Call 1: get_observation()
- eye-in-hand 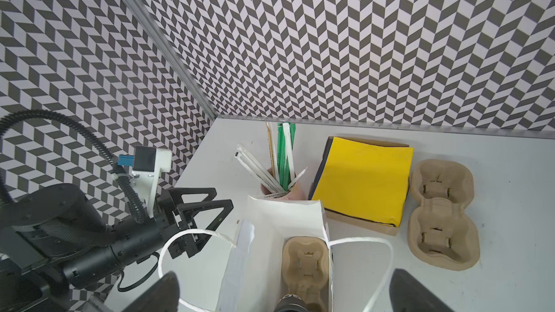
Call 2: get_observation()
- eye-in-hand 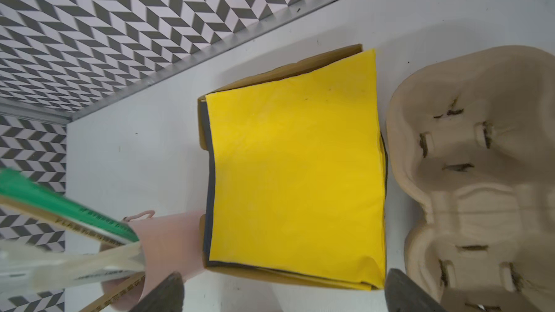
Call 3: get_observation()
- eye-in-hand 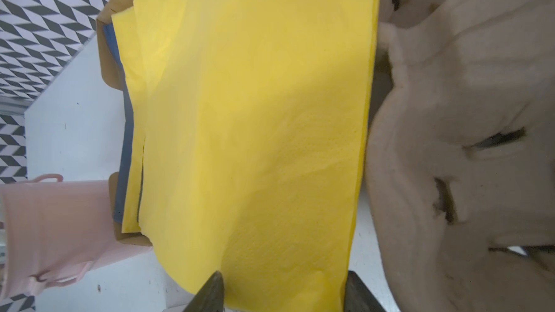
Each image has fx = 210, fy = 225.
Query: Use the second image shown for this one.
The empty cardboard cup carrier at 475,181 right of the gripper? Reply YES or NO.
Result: YES
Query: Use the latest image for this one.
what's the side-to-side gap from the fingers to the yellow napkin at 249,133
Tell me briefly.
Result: Approximately 0.4 in to the left.
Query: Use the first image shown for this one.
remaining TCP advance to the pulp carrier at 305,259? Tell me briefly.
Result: Close to 10.5 in.
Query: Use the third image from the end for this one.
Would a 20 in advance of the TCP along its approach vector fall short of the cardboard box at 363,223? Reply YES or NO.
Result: NO
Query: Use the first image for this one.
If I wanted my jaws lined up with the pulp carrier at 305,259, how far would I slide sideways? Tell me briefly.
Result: For the pulp carrier at 305,259: 2.8 in to the right.
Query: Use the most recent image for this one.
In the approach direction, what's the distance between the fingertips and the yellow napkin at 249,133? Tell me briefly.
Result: Approx. 1.2 in.
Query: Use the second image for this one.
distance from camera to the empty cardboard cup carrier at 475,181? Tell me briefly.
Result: 5.8 in from the camera.
